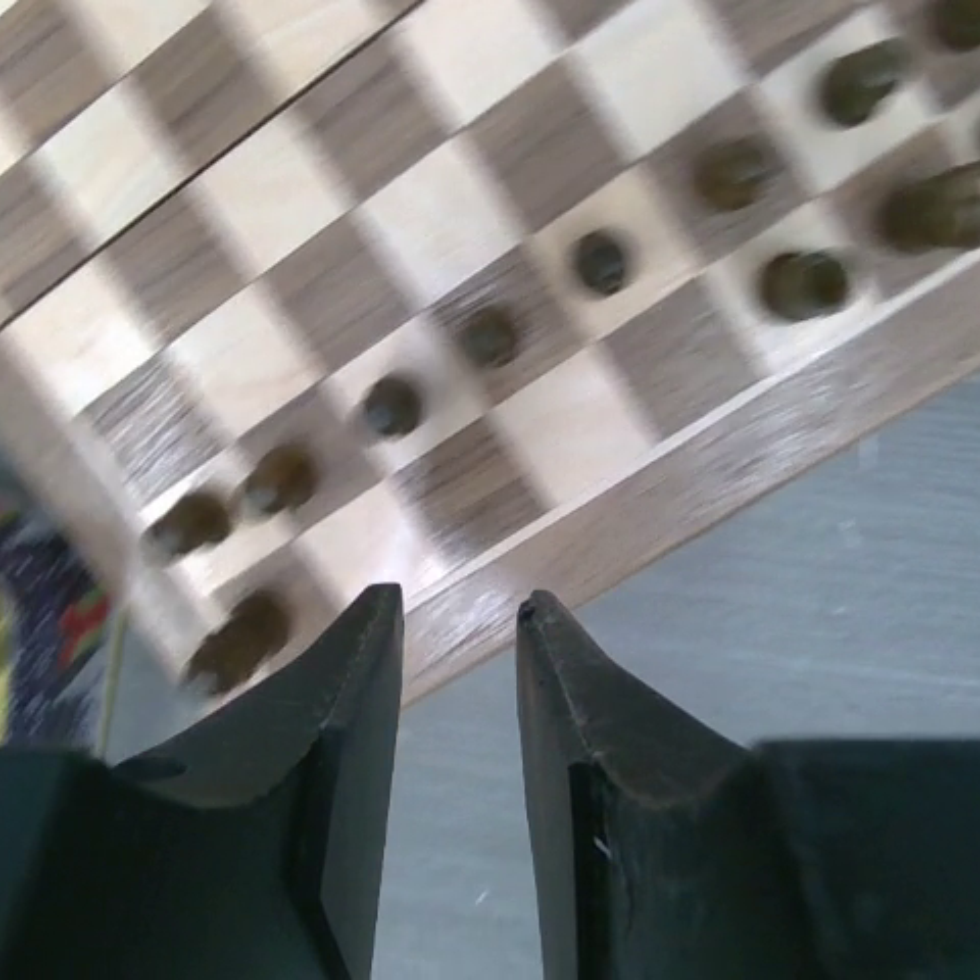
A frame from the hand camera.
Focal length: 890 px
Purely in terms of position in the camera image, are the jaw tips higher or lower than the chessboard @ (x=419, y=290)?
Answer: lower
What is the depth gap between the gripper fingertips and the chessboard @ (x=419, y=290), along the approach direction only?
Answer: 0.10 meters
